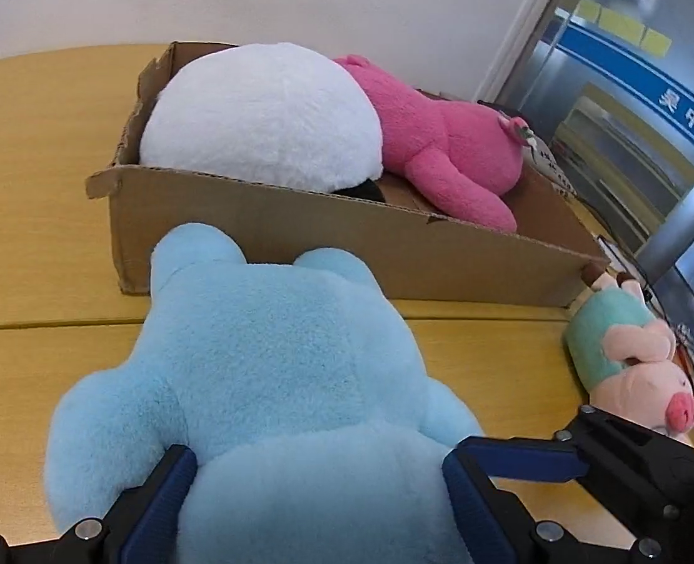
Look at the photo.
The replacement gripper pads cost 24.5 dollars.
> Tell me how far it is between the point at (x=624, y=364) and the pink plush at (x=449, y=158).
261 millimeters
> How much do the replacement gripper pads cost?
They cost 24.5 dollars.
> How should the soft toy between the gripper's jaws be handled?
Squeeze it gently around its body, since it is soft and will give under the jaws.
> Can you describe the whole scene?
Several plush toys are on a light wooden table, seen from just behind a black gripper with blue pads. An open cardboard box holds a white fluffy toy and a bright pink one, while a light blue toy is in front of it and a pink and teal one lies to the right. Behind the table are a pale wall and a glass panel with a blue band and yellow notes on it.
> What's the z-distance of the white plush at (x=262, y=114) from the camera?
169 millimeters
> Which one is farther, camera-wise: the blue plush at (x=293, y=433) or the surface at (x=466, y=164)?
The surface at (x=466, y=164)
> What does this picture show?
A gripper is around a light blue plush toy on a wooden table, with more plush toys in a cardboard box and beside it.
